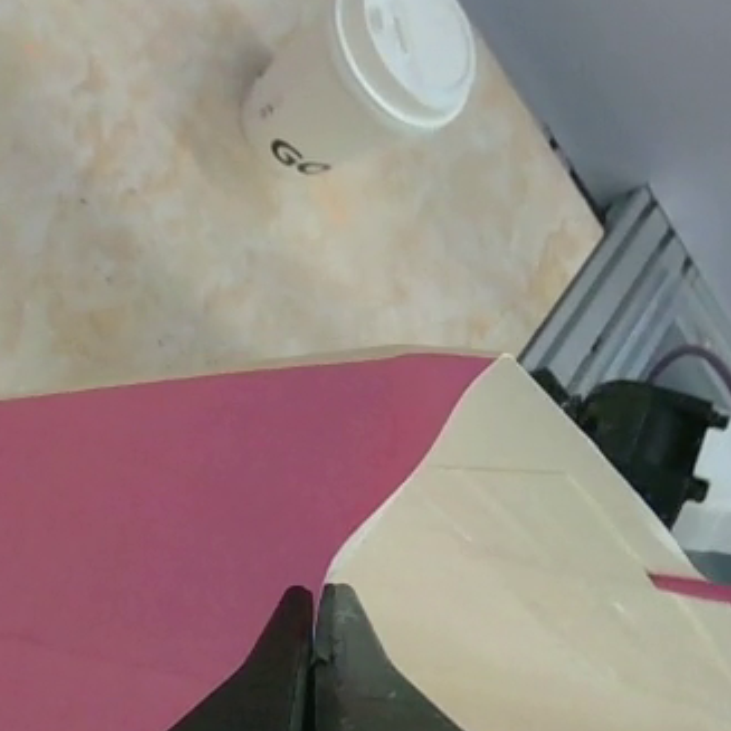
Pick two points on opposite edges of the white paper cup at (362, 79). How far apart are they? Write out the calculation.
True size ≈ 8.0 cm
Opposite edges: (303, 27), (423, 134)
Size in pixels = √((423 - 303)² + (134 - 27)²) = 161 px
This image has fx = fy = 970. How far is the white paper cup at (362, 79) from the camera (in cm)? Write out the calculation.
Distance = focal length × true size / size in pixels = 970 × 8.0 / 161 = 48.2 cm
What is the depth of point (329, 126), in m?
0.503
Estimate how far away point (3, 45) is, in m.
0.478
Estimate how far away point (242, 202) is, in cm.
55.2
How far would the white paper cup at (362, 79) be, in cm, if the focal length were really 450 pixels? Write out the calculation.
Distance = focal length × true size / size in pixels = 450 × 8.0 / 161 = 22.4 cm
